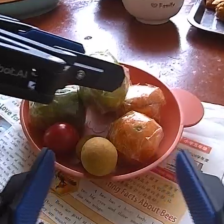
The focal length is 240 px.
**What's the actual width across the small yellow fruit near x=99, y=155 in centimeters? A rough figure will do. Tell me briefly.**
3 cm

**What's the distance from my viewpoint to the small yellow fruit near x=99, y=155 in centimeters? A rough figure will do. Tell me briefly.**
The camera is 16 cm from the small yellow fruit near x=99, y=155.

